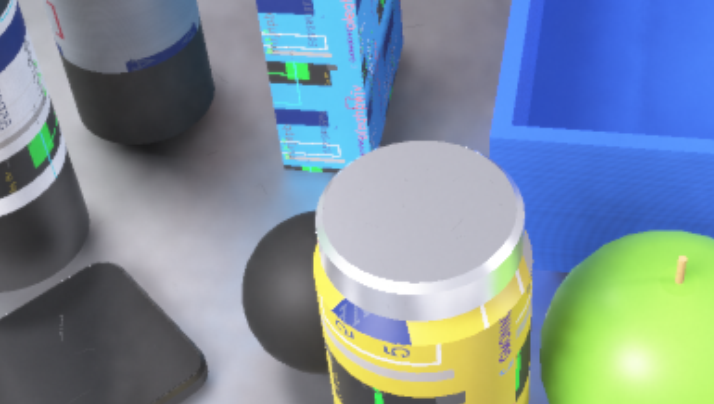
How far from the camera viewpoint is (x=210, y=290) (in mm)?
490

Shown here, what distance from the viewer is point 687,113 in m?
0.53

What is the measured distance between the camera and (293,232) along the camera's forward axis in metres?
0.43

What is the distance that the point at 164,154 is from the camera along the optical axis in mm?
544

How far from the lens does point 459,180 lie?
1.144ft

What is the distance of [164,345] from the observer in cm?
46.4

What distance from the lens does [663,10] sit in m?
0.58

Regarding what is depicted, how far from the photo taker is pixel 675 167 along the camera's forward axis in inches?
17.04
